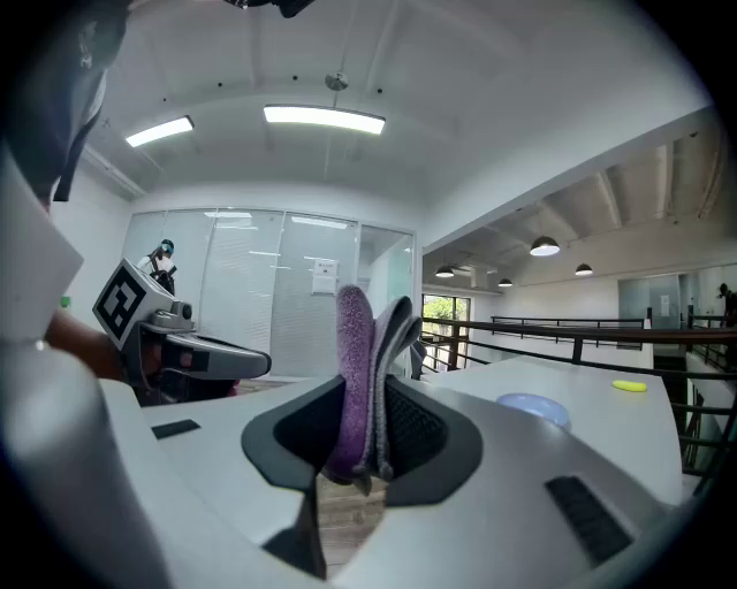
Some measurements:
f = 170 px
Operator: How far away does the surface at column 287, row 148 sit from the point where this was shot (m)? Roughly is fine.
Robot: It's about 2.36 m away.
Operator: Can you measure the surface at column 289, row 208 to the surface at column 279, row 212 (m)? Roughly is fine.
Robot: 0.16 m or so.
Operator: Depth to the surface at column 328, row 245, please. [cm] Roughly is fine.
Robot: That's 248 cm.
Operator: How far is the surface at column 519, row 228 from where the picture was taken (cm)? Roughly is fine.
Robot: 388 cm or so.
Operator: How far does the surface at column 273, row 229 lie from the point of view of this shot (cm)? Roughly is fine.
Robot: 227 cm or so.
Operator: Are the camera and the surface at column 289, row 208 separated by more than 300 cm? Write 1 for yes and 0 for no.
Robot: 0
